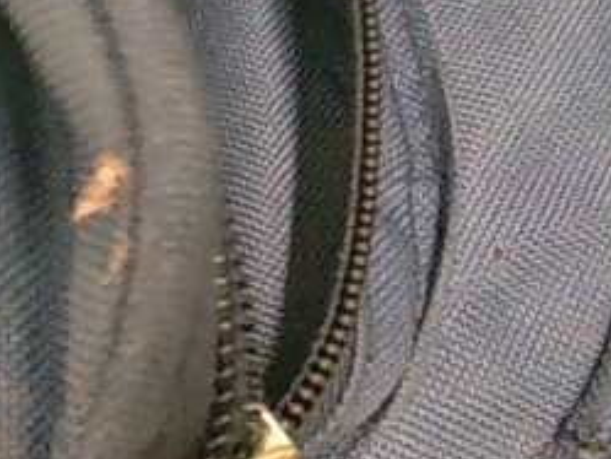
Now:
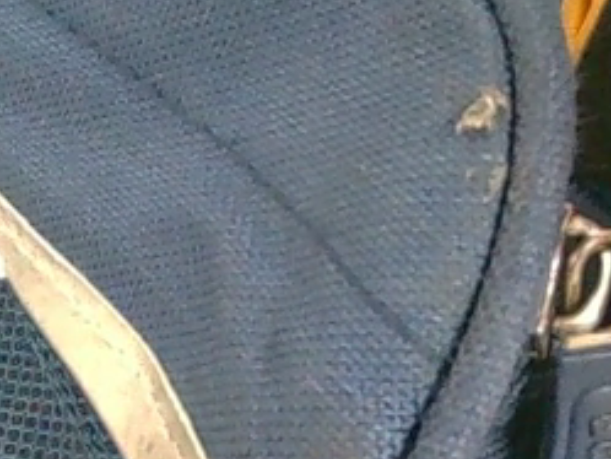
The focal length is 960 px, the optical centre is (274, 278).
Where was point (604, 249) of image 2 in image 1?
moved
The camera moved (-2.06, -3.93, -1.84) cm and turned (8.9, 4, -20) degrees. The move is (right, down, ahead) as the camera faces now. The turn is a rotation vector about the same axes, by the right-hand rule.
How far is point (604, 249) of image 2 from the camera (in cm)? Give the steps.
In image 1: it moved, so can't triangulate
Depth ≈ 8.1 cm
